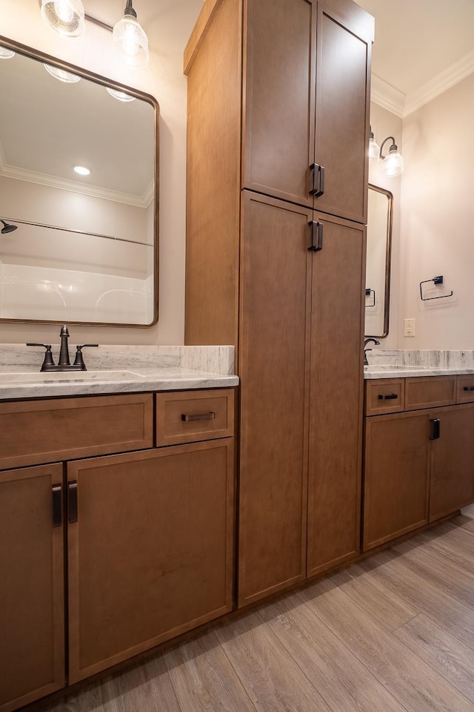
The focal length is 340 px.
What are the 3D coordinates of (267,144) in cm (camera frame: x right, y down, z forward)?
(11, -77, 122)

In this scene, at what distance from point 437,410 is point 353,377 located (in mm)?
662

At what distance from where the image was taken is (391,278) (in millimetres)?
2500

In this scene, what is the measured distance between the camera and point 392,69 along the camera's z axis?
2242 mm

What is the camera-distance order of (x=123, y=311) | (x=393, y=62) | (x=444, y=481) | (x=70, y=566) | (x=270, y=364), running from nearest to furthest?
(x=70, y=566) < (x=270, y=364) < (x=123, y=311) < (x=444, y=481) < (x=393, y=62)

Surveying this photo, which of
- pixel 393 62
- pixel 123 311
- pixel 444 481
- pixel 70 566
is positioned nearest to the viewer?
pixel 70 566

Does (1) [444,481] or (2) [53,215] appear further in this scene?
(1) [444,481]

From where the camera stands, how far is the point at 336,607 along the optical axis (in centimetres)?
133

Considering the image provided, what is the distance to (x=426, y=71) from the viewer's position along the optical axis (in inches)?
88.7

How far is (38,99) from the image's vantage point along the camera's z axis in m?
1.35

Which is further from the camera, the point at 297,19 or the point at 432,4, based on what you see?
the point at 432,4

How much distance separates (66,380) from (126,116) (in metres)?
1.22

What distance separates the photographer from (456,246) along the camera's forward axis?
222cm

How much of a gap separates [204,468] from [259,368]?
393 millimetres

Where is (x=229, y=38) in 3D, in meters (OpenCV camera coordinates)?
(-0.03, -1.18, 1.25)

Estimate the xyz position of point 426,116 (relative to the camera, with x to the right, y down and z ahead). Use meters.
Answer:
(1.36, -1.71, 2.40)

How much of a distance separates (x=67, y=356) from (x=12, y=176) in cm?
74

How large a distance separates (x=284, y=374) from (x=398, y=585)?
3.55 ft

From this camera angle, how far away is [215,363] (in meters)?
1.28

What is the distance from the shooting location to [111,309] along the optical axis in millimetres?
1522

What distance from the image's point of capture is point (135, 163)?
155 cm

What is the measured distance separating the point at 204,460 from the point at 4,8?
188 cm

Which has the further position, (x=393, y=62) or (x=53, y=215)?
(x=393, y=62)
